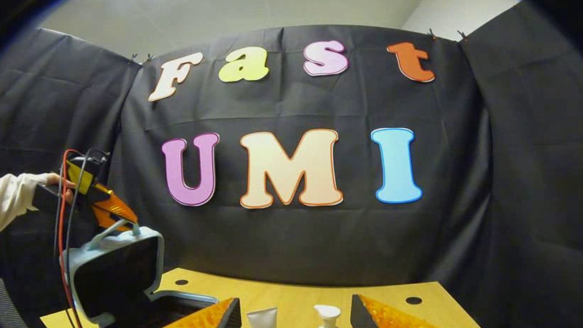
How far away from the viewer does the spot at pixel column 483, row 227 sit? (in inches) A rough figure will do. 25 inches
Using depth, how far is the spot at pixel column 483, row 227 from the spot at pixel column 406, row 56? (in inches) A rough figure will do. 38 inches
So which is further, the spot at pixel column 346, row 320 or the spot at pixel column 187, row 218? the spot at pixel column 187, row 218
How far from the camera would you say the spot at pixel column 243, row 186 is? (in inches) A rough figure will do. 33 inches
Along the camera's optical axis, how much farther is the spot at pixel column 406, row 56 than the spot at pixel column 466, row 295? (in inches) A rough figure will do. 13 inches
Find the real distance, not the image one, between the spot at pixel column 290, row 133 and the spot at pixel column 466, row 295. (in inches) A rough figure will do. 43 inches
